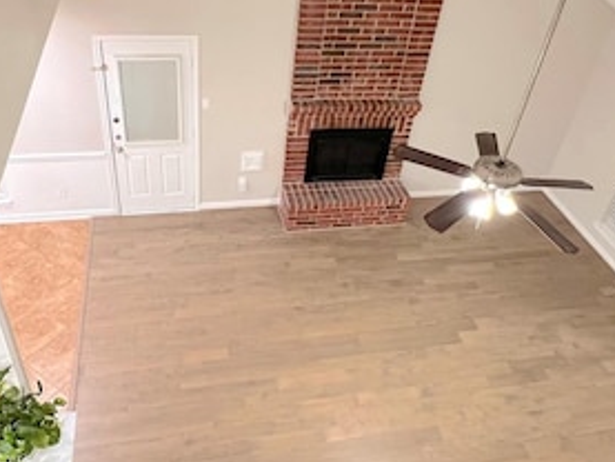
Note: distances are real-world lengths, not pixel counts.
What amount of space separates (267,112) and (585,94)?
10.9ft

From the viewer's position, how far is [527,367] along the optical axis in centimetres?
470

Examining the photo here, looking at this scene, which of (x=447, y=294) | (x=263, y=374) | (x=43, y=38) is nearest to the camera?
(x=43, y=38)

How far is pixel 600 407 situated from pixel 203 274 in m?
3.39

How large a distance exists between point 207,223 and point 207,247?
1.14 feet

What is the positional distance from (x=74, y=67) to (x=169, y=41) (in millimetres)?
839

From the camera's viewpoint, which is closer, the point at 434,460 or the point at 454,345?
the point at 434,460

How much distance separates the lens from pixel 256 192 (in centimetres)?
570

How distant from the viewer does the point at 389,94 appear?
5267 mm

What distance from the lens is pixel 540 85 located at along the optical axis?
18.4 feet

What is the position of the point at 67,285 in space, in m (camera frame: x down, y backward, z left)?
(0.46, -4.93, 2.14)

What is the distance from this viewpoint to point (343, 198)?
5.54 meters

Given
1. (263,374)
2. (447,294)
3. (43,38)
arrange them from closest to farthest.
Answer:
1. (43,38)
2. (263,374)
3. (447,294)

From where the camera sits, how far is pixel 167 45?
458cm

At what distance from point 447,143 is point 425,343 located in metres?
2.16

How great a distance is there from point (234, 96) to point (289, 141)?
694 mm

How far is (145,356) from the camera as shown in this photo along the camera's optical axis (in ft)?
14.3

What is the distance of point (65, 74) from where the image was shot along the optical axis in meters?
4.59

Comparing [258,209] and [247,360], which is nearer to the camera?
[247,360]

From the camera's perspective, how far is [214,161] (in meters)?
5.38

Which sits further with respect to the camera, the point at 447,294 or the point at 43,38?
the point at 447,294

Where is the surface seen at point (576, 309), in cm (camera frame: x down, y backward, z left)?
(69, -523, -242)

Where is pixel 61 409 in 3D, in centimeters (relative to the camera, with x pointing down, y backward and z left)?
(124, -398, 175)
